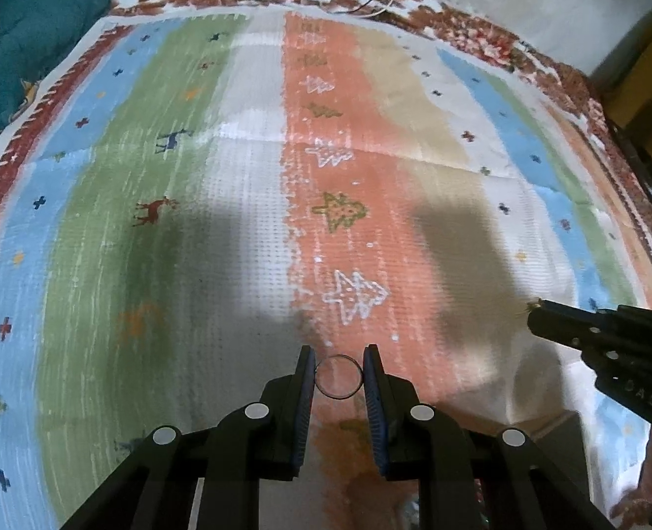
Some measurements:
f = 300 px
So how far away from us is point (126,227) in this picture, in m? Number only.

0.187

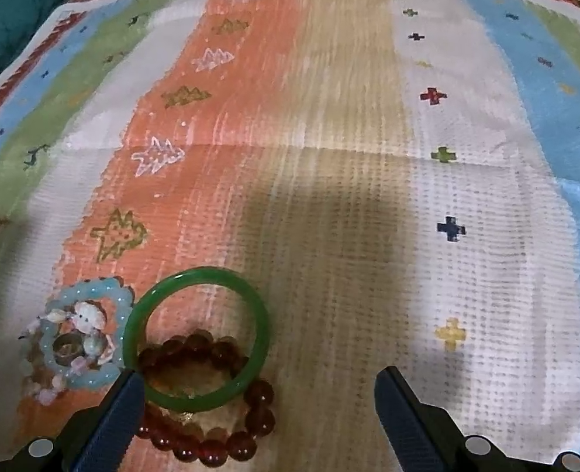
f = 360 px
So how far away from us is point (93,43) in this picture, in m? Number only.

0.393

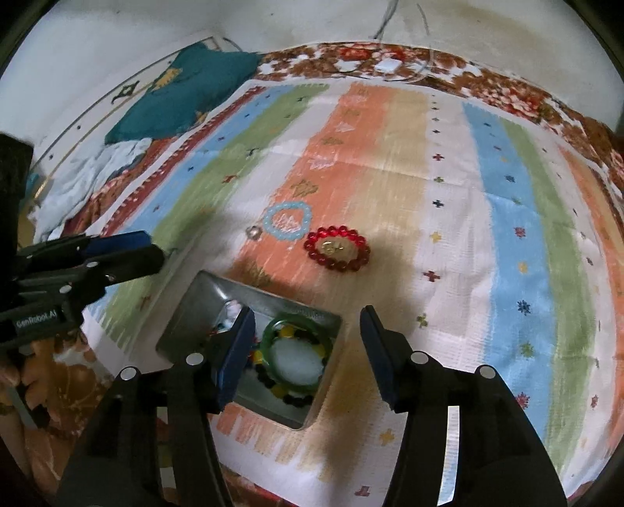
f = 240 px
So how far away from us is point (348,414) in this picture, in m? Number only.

0.177

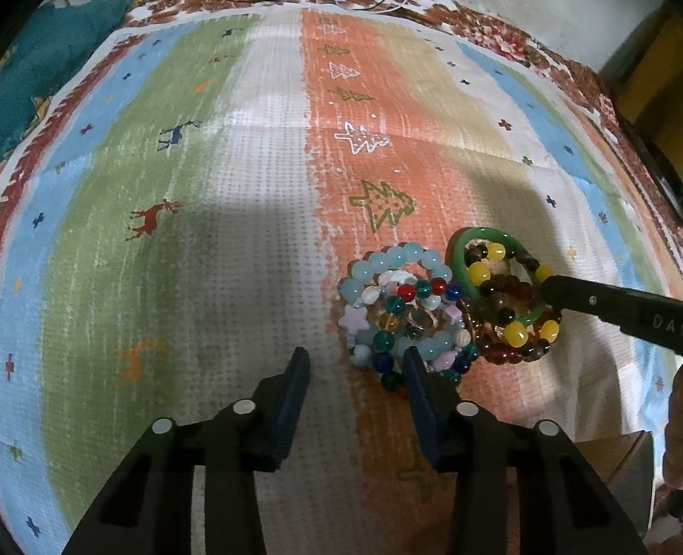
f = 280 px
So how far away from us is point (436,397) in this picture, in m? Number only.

0.084

